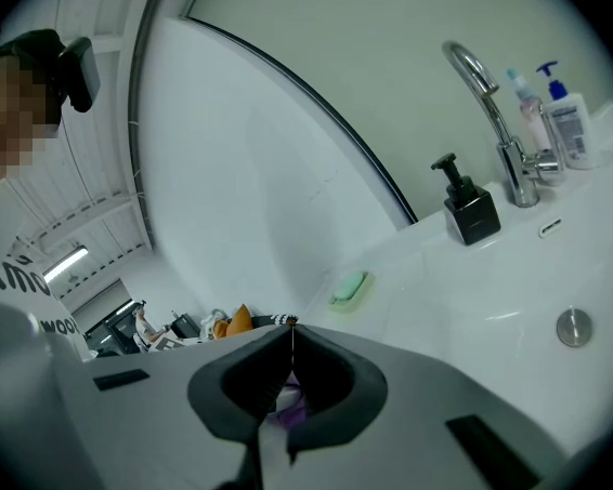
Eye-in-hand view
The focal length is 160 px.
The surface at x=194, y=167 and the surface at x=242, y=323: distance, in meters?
0.941 meters.
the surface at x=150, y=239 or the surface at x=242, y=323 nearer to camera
The surface at x=242, y=323.
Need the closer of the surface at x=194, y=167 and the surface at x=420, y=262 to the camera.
The surface at x=420, y=262.
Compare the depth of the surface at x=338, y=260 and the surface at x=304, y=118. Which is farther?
The surface at x=338, y=260.
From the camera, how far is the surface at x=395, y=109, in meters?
0.348 meters.
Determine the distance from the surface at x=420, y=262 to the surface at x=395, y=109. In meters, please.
0.410 meters.
